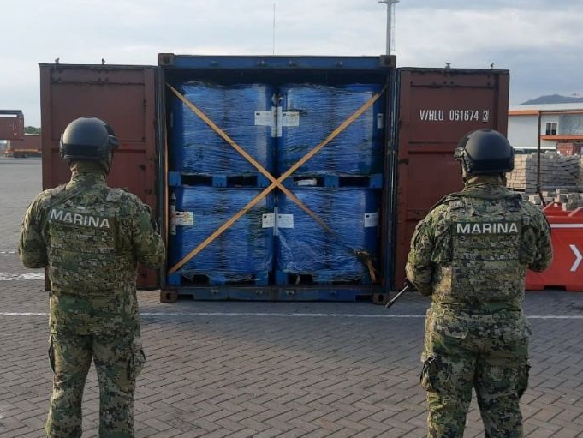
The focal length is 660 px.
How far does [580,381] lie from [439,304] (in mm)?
2852

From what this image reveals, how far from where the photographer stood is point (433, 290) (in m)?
3.73

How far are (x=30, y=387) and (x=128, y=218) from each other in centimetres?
254

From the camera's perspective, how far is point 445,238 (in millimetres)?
3550

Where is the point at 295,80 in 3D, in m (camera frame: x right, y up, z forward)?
(0.05, 1.82, 8.63)

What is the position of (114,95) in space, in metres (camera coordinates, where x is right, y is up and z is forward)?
(-2.20, 1.53, 8.02)

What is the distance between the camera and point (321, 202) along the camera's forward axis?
26.9 feet

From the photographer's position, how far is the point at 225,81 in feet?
28.4

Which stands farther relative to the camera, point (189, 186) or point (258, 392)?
point (189, 186)

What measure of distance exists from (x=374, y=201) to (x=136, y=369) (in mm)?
5311

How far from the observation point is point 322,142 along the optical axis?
26.8 ft

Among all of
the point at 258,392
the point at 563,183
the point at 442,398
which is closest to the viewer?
the point at 442,398

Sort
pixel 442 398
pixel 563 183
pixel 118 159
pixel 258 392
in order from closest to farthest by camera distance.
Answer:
pixel 442 398
pixel 258 392
pixel 118 159
pixel 563 183

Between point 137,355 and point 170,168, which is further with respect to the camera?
point 170,168

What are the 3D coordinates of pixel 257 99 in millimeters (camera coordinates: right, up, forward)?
(-423, 1464, 8062)

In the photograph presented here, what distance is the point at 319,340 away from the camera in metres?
6.80

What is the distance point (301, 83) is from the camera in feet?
27.3

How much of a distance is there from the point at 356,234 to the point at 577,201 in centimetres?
800

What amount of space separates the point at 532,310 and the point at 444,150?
226 centimetres

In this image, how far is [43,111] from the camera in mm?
7851

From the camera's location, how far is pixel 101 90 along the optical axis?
26.3 ft

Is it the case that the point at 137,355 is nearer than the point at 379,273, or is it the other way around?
the point at 137,355

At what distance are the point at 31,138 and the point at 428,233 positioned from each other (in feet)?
243
